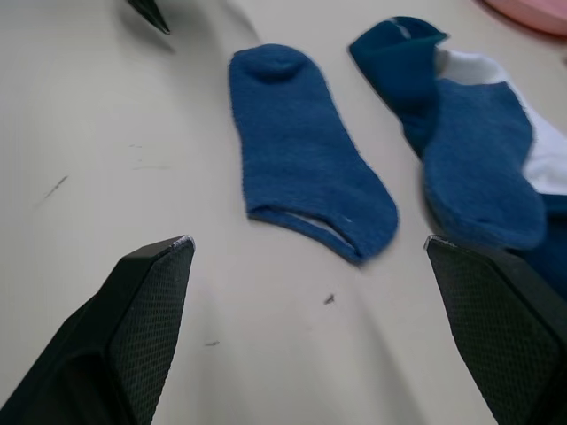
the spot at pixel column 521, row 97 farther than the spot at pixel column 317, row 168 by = 10.4 centimeters
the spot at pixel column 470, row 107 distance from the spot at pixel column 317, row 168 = 14.4 centimeters
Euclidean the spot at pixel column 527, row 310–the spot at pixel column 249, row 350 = 11.6 centimeters
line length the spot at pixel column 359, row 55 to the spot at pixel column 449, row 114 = 9.4 centimeters
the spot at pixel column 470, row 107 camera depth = 26.2 centimeters
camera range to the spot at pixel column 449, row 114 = 25.3 centimeters
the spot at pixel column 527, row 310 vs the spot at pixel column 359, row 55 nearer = the spot at pixel column 527, row 310
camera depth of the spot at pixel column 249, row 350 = 15.2 centimeters
